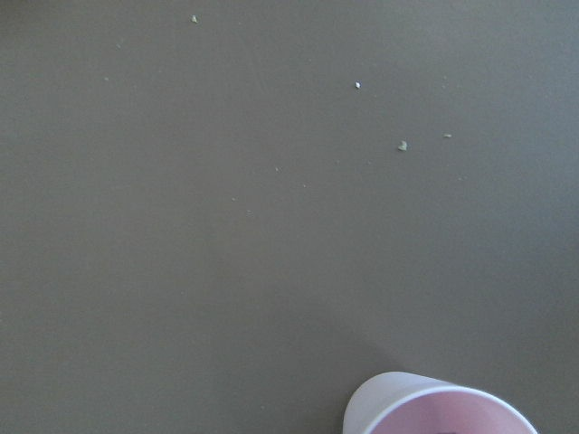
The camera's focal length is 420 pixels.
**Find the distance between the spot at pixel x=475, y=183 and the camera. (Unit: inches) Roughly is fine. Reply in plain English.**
The spot at pixel x=475, y=183 has a depth from the camera of 10 inches.

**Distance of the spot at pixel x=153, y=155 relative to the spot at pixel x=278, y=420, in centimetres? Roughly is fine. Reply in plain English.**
The distance of the spot at pixel x=278, y=420 from the spot at pixel x=153, y=155 is about 17 centimetres.

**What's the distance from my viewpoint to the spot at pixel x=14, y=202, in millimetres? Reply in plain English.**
In camera coordinates, the spot at pixel x=14, y=202 has a depth of 250 millimetres.

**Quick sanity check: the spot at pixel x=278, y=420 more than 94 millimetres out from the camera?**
Yes

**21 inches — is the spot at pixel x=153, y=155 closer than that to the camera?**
Yes

